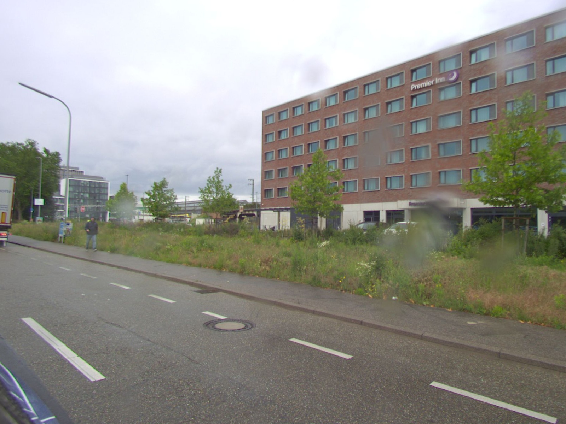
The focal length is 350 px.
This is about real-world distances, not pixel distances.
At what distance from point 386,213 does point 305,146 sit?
16592 mm

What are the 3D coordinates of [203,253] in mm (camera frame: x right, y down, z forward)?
(-3027, 1556, 13682)

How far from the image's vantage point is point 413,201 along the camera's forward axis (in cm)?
3685

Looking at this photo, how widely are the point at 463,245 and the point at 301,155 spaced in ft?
132

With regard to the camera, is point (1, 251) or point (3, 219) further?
point (3, 219)

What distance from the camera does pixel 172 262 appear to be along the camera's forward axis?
13.2m

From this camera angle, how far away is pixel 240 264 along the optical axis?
1065 cm

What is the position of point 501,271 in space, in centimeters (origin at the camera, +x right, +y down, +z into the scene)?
(430, 114, 676)

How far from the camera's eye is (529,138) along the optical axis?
11631mm

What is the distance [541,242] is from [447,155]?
1029 inches

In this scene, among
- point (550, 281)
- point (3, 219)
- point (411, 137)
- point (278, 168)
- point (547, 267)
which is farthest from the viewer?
point (278, 168)

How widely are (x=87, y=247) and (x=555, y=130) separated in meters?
20.5

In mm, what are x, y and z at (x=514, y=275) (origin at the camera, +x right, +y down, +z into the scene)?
(4704, 1263, 6955)

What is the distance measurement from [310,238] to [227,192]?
12.0m

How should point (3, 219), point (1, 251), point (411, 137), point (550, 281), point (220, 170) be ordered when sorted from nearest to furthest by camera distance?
point (550, 281)
point (1, 251)
point (3, 219)
point (220, 170)
point (411, 137)

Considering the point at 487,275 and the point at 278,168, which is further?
the point at 278,168

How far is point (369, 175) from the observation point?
144 feet

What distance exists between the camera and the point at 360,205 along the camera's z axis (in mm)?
44635

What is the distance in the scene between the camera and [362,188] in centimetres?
4455

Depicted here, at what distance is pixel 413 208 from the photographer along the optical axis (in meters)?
39.4

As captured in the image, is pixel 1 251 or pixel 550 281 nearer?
pixel 550 281

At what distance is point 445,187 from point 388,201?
22.5 feet

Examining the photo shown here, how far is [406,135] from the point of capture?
4024 cm
